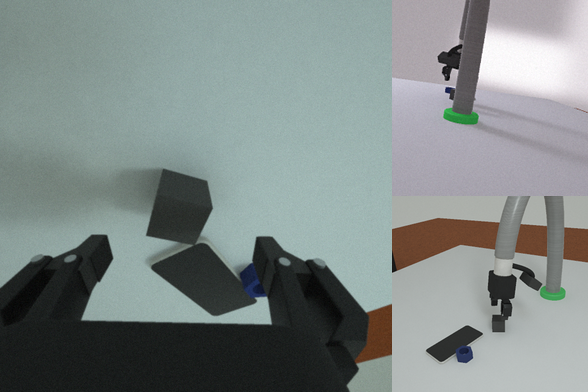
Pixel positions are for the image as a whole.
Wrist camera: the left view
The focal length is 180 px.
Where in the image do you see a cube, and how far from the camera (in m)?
(180, 207), 0.116 m

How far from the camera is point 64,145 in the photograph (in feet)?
0.414

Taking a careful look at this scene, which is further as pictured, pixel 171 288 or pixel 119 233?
pixel 171 288

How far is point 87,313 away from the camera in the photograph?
25.8cm

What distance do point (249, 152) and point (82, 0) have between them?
4.87 inches

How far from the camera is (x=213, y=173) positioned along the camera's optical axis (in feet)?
0.474

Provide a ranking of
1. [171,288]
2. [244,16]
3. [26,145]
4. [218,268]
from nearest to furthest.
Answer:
[244,16] < [26,145] < [218,268] < [171,288]

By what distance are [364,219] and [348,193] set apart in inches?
1.78

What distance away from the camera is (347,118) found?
4.95 inches

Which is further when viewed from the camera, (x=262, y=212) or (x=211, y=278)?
(x=211, y=278)

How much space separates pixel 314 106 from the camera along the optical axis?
0.120 m

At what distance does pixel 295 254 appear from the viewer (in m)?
0.207

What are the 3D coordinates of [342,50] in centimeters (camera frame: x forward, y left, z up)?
(10.4, -8.4, 8.4)

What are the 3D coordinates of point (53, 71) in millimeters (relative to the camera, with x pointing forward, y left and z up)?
(103, 81, 71)

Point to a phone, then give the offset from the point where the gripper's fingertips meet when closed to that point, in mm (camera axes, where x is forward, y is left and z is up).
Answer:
(203,276), offset (104, -17, -63)

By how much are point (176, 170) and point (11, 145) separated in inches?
4.46

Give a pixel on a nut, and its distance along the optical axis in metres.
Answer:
(250,281), 0.200 metres

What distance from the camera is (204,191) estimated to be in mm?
131

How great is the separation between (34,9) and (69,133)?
6.0 cm

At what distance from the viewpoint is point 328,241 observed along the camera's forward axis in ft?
0.646
